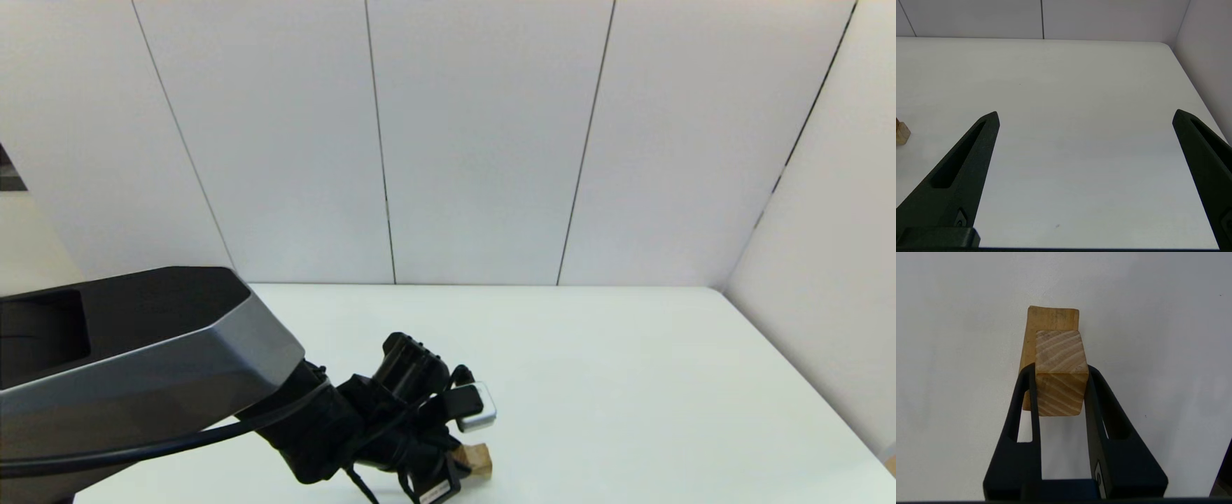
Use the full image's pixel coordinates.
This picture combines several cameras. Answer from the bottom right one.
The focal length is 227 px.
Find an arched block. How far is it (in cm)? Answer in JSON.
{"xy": [1062, 370], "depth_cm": 10.5}
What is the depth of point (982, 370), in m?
0.17
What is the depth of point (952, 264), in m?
0.17
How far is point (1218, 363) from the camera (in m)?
0.16
